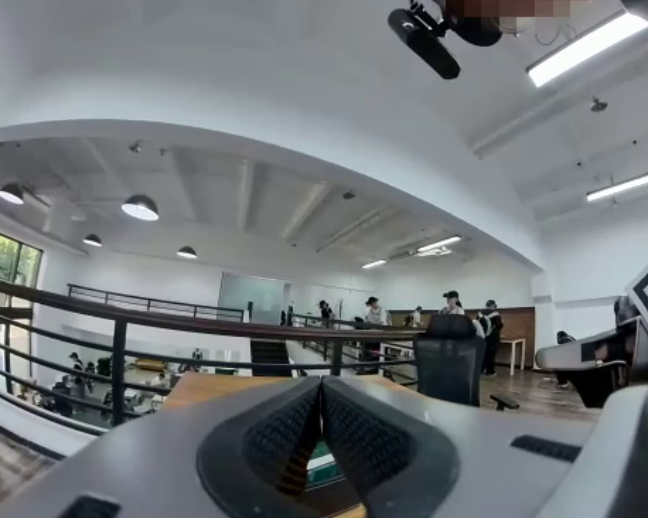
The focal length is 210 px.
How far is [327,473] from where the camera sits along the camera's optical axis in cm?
32.5

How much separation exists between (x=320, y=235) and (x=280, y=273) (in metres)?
1.683

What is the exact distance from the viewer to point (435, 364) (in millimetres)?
1226

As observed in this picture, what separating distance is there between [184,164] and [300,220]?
2934 mm

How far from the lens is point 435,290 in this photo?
537.1cm

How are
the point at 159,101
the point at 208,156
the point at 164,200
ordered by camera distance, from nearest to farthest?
the point at 159,101 → the point at 208,156 → the point at 164,200

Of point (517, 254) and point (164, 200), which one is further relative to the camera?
point (164, 200)

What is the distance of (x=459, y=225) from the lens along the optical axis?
2175mm

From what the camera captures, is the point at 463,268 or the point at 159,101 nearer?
the point at 159,101

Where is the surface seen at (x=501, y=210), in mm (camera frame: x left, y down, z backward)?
(-2649, -770, -2666)

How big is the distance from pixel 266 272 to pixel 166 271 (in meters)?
2.924

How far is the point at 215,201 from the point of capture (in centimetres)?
492.9

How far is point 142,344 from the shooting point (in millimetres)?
4159

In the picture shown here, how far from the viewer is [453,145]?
243.9 centimetres

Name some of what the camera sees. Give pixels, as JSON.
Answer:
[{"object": "green packet", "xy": [317, 459]}]

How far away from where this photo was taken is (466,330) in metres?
1.253

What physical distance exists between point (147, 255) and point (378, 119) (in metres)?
6.441

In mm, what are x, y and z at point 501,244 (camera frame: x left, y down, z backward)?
(-2414, -239, -2448)
